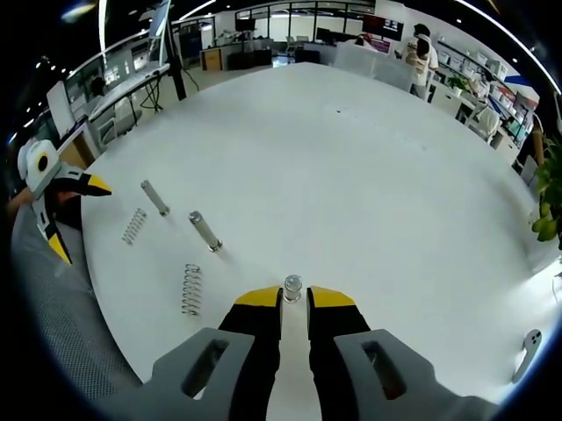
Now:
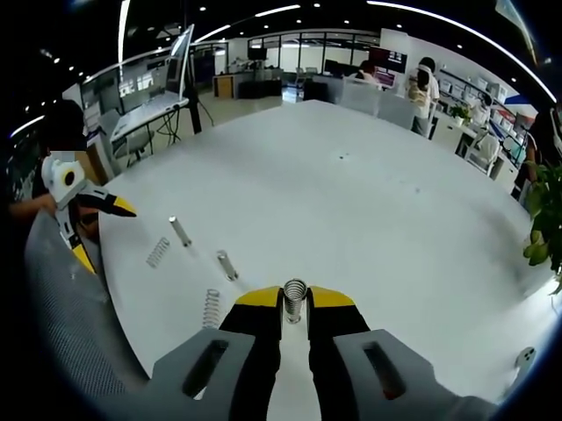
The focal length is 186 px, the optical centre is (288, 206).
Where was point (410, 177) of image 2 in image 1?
[414, 136]
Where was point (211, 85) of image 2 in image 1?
[198, 60]
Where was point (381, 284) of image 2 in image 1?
[395, 250]
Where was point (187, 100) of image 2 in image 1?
[168, 65]
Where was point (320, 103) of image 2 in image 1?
[313, 65]
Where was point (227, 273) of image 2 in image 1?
[209, 243]
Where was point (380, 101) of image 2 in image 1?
[377, 63]
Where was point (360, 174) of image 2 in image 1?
[360, 128]
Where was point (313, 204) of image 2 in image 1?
[309, 158]
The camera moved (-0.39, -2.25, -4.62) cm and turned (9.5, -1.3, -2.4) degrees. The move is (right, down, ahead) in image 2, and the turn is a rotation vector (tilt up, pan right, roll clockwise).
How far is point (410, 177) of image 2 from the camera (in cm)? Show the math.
Match in image 1: (414, 136)
Lens distortion: too large to triangulate
Depth by eye ≈ 42.5 cm
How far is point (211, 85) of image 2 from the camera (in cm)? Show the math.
Match in image 1: (198, 60)
Lens distortion: too large to triangulate
Depth by eye ≈ 447.5 cm
